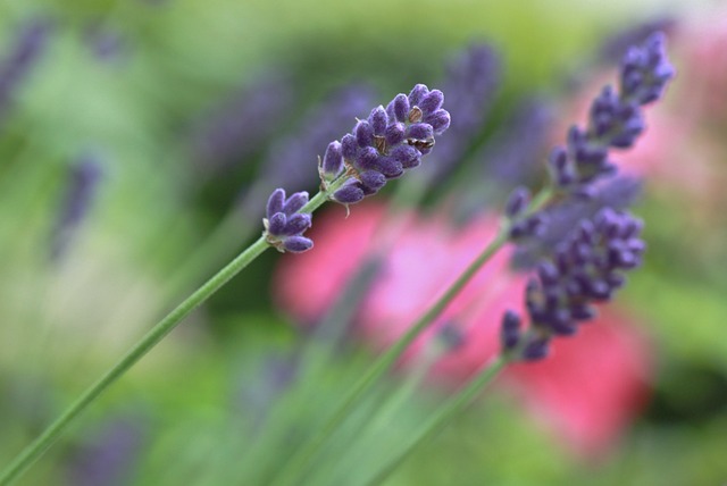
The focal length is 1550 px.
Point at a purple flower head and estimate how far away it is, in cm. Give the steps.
Location: (612, 117)
Edges: (562, 189), (663, 36)
Span in pixels = √((663 − 562)² + (189 − 36)²) = 183 px
Real span ≈ 3.9 cm
Depth = focal length × real span ÷ span in pixels = 1550 × 3.9 ÷ 183 = 33.0 cm
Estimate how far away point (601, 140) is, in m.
0.332
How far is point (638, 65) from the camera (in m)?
0.329
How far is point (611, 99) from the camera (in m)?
0.332
